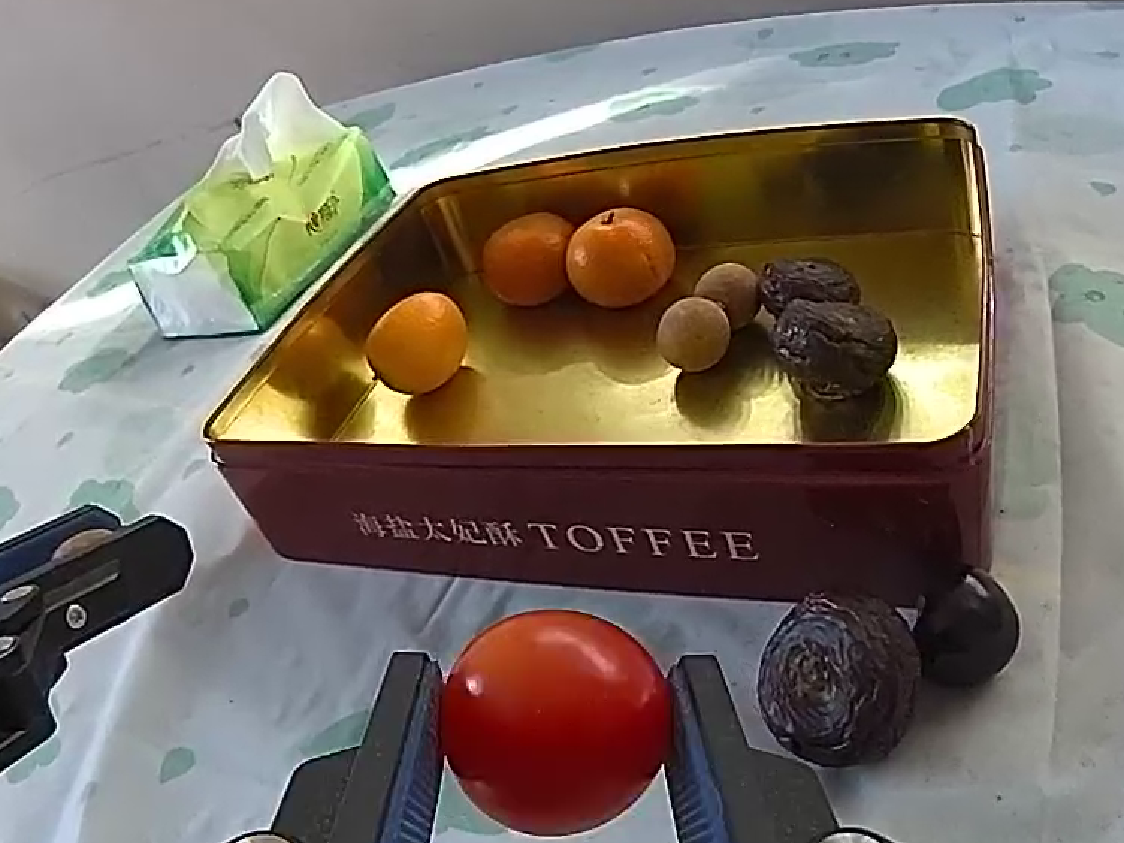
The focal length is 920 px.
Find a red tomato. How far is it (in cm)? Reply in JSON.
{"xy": [552, 709], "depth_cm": 10.8}
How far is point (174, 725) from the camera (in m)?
0.259
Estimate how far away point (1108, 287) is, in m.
0.266
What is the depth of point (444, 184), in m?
0.391
